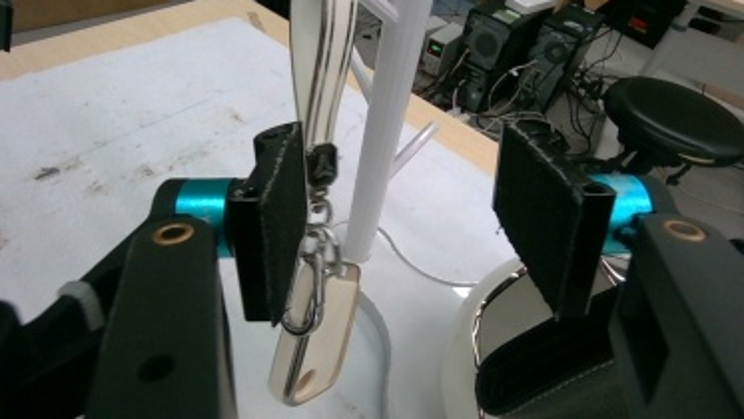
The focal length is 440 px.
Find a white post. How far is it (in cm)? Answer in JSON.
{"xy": [391, 80], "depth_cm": 20.9}
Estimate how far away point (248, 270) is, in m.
0.087
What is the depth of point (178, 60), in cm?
47.5
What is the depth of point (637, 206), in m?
0.084
